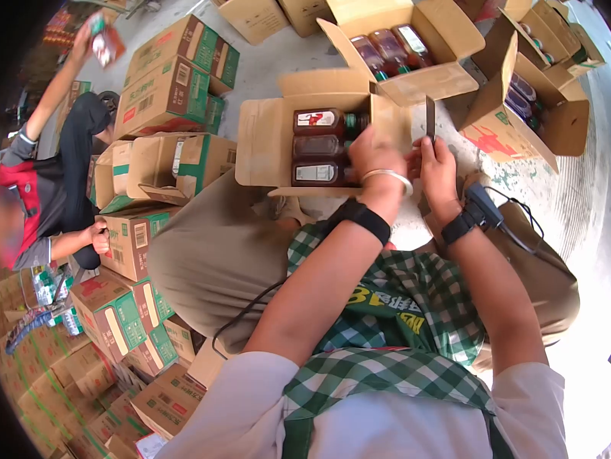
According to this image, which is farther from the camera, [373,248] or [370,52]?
[370,52]

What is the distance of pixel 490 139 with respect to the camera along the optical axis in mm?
464

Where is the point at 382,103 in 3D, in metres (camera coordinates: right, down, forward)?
(0.134, -0.232, 0.367)

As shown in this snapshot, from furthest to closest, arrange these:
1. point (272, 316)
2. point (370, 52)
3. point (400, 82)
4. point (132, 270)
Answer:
point (132, 270) → point (370, 52) → point (400, 82) → point (272, 316)

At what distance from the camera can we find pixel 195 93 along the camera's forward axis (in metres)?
0.558

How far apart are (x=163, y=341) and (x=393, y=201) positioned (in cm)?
103.2

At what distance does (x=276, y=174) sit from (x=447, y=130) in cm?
55.5

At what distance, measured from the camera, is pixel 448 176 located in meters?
0.285

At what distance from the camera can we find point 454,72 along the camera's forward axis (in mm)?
296

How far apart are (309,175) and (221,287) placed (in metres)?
0.278

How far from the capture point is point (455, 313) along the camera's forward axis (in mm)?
288

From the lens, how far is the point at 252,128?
0.408 metres

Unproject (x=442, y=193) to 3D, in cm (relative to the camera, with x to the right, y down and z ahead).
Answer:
(18.9, -5.4, 28.7)

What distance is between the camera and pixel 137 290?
1.913ft

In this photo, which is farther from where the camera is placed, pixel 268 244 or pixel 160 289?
pixel 268 244

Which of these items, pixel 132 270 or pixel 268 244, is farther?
pixel 132 270

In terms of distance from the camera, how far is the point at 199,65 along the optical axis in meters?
0.544

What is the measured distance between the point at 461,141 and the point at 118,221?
1.083 meters

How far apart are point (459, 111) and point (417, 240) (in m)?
0.455

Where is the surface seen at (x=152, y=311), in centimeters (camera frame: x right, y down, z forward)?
(-53.5, 26.7, 64.8)

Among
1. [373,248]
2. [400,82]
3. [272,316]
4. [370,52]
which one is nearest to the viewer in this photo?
[272,316]

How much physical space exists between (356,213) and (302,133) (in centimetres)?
30.1

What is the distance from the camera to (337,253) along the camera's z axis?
9.85 inches
